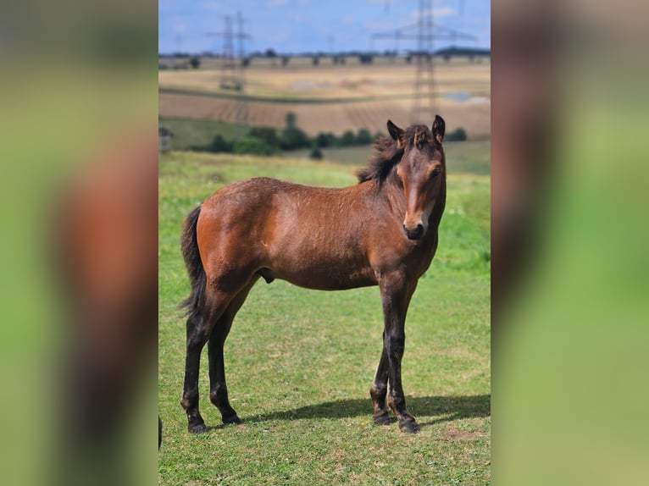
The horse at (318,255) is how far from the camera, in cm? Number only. 486.7
